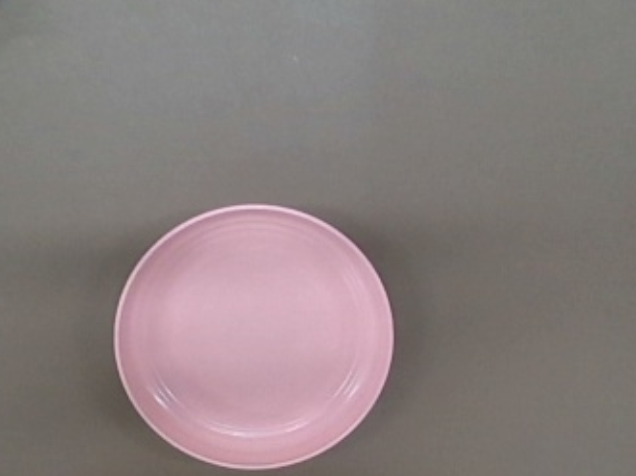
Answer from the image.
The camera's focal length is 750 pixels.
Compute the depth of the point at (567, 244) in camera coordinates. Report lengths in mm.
557mm, roughly.

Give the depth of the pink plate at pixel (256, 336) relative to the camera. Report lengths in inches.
21.4in or so.

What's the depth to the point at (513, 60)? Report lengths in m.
0.529m.

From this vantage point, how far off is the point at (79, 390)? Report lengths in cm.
Estimated at 53.9cm.

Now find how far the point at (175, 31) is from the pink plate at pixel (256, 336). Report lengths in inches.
Somewhere around 8.5in.

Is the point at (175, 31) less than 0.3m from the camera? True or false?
False.

